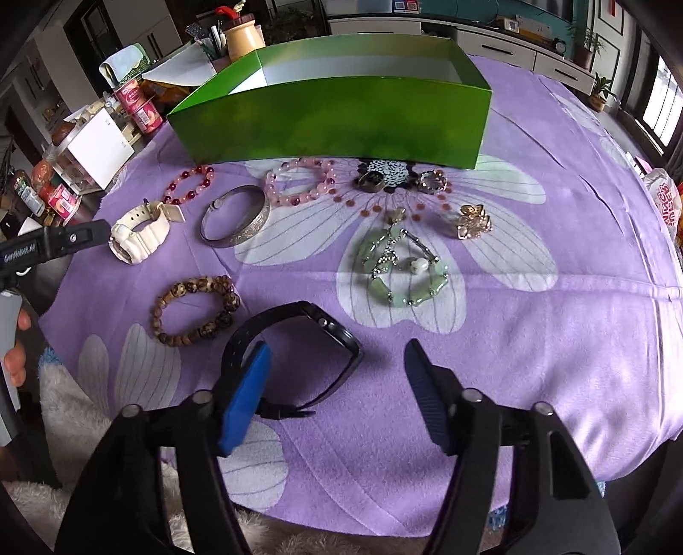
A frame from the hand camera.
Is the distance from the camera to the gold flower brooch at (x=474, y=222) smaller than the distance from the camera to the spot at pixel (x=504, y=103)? yes
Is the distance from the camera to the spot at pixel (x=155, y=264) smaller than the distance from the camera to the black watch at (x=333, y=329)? no
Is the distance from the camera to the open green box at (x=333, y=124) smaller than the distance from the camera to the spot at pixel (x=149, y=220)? yes
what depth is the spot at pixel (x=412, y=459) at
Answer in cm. approx. 10.1 centimeters
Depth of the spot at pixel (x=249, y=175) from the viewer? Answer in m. approx. 0.214 meters
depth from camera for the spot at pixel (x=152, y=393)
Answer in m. approx. 0.133 meters
